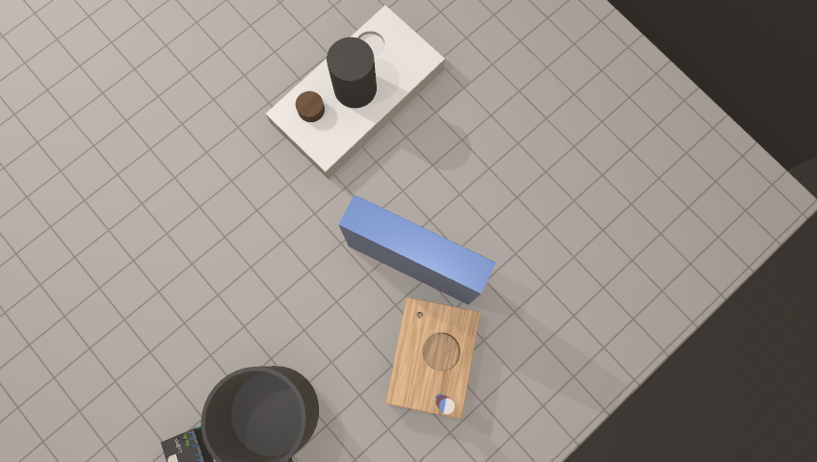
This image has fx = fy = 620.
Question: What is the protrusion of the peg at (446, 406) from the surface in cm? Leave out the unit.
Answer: 6.4

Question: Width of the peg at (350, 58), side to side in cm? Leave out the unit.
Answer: 3.9

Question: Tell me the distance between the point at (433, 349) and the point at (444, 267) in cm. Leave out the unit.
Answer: 10.4

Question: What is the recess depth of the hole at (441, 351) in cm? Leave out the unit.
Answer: 1.5

